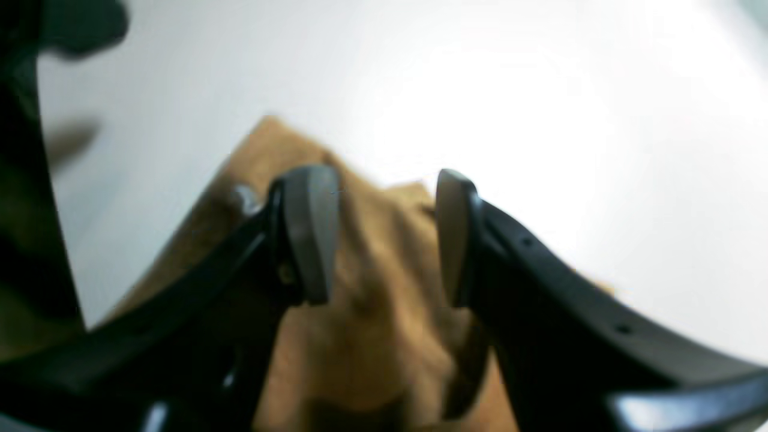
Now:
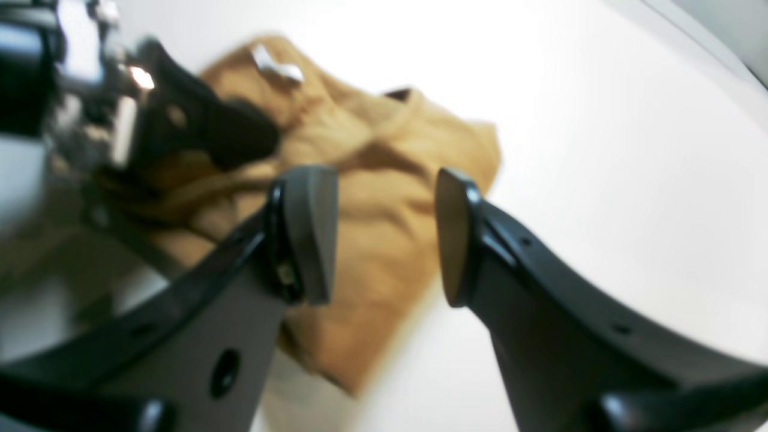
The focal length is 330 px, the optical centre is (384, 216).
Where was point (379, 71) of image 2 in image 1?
[612, 205]
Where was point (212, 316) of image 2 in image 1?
on the gripper
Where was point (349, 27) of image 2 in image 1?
[581, 142]
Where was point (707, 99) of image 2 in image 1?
out of view
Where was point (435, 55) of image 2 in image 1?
[679, 194]
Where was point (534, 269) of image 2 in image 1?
on the gripper
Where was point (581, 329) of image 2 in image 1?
on the gripper
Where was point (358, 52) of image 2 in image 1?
[589, 176]
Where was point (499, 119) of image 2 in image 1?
[758, 301]
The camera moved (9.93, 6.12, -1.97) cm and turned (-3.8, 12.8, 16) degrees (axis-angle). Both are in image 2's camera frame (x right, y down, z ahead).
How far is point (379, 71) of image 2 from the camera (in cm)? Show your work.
Match in image 1: (612, 205)
Lens distortion: small
Without the rotation = (612, 205) rotated by (3.8, -12.8, -16) degrees = (506, 139)
Shift in x = 506 − 379 = 127 px
Pixels from centre = 506 − 384 = 122 px
Depth = (focal length × move right − pixels from centre × move ahead) ÷ shift = (330 × 9.93 − 122 × (-1.97)) ÷ 127 = (3276.9 − (-240.34)) ÷ 127 = 3517.24 ÷ 127 = 27.7 cm
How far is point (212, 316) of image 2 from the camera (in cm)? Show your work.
Match in image 1: it moves with the camera, so can't triangulate
Estimated depth ≈ 6.2 cm
